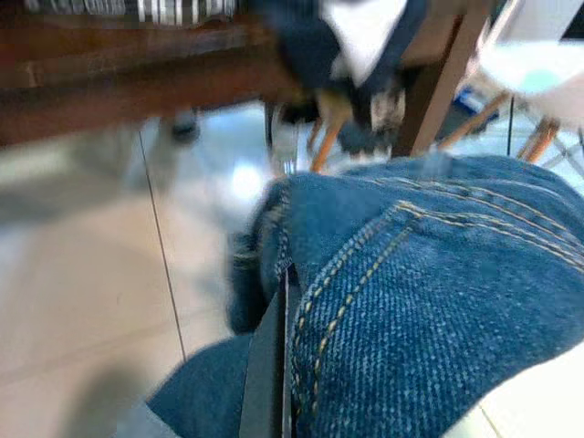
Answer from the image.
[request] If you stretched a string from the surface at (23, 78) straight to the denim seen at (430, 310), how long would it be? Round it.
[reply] ~13 inches.
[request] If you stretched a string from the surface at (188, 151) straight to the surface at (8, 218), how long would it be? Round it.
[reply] ~21 inches.
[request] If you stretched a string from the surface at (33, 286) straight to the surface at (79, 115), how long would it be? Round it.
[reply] ~31 inches.
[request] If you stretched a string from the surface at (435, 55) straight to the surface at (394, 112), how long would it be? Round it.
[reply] ~7 inches.
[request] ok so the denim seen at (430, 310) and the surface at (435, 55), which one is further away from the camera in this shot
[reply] The surface at (435, 55).
